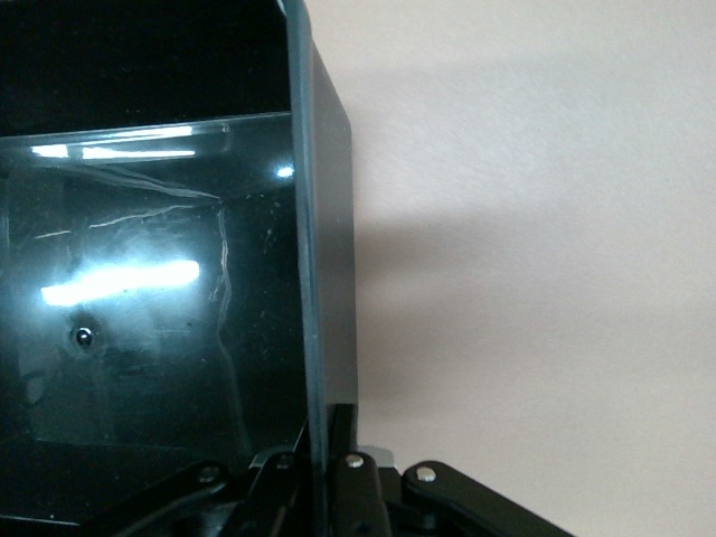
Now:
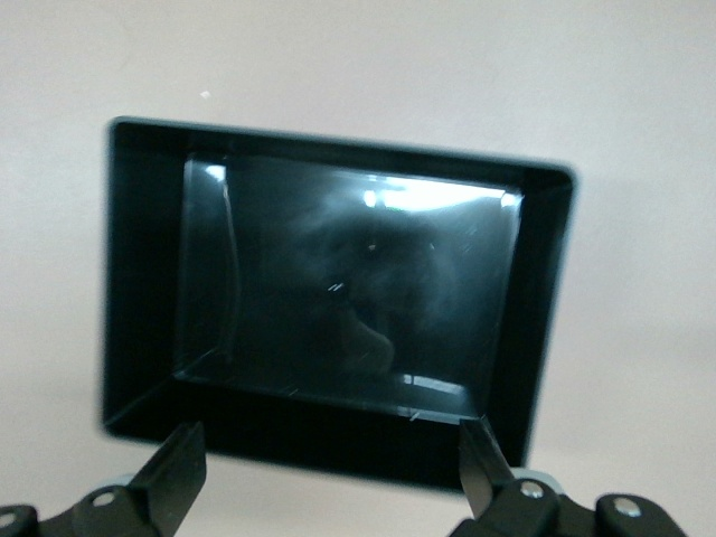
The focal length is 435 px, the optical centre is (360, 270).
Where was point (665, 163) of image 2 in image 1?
[616, 54]
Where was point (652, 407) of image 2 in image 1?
[670, 441]
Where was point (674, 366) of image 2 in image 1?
[692, 372]
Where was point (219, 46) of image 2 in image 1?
out of view
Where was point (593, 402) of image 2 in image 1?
[575, 445]
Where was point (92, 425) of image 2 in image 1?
out of view
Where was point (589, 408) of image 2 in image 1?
[570, 456]
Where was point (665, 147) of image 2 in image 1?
[611, 27]
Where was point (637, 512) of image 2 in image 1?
on the gripper
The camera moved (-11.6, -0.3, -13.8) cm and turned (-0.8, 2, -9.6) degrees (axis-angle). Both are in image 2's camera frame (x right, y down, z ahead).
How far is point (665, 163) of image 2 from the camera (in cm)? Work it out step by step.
Same point in image 1: (616, 54)
Lens distortion: small
With the camera's turn undone = (616, 54) rotated by (0.8, -2, 9.6) degrees = (630, 95)
Parallax in y = 95 - 163 = -68 px
Pixels from centre = 95 - 270 = -175 px
Depth = (focal length · move down - pixels from centre · move ahead) / parallax = (435 · (-0.3) - (-175) · (-13.8)) / (-68) = (-130.5 - 2415) / (-68) = -2545.5 / (-68) = 37.4 cm
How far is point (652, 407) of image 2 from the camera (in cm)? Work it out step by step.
Same point in image 1: (670, 441)
Lens distortion: small
With the camera's turn undone = (670, 441) rotated by (0.8, -2, 9.6) degrees = (615, 477)
Parallax in y = 477 - 407 = 70 px
Pixels from centre = 477 - 270 = 207 px
Depth = (focal length · move down - pixels from centre · move ahead) / parallax = (435 · (-0.3) - 207 · (-13.8)) / 70 = (-130.5 - (-2856.6)) / 70 = 2726.1 / 70 = 38.9 cm
